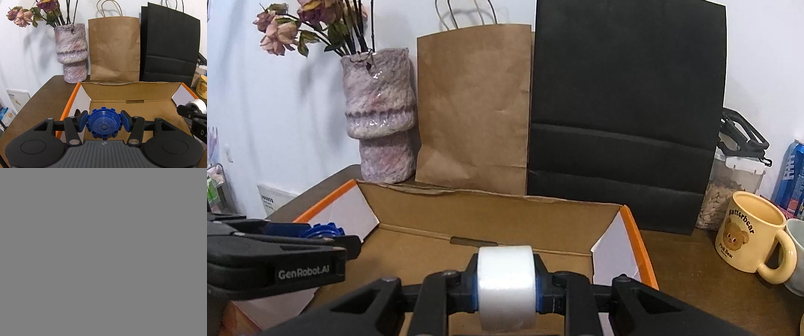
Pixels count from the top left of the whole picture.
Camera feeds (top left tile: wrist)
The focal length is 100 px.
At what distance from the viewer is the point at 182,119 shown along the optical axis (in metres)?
0.217

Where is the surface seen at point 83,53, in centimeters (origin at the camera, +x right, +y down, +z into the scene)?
(-7.5, -11.6, 37.6)

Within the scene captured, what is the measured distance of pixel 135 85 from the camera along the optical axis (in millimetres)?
277

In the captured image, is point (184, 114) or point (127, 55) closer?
point (184, 114)

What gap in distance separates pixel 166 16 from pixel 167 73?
223 mm

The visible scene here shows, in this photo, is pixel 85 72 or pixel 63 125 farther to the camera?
pixel 85 72

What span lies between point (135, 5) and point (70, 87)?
0.454 m

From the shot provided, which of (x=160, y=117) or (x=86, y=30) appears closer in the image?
(x=160, y=117)

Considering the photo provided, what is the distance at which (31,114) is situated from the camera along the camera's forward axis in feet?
0.835

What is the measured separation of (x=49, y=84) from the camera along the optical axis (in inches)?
16.54

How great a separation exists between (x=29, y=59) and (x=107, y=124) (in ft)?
2.141

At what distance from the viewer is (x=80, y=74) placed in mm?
414

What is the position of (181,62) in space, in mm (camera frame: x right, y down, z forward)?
(311, -89, 309)

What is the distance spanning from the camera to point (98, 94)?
0.296 metres

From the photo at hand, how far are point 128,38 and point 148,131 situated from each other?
320 mm

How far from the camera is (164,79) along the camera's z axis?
1.161 feet

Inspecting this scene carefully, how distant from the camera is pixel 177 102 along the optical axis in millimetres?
261
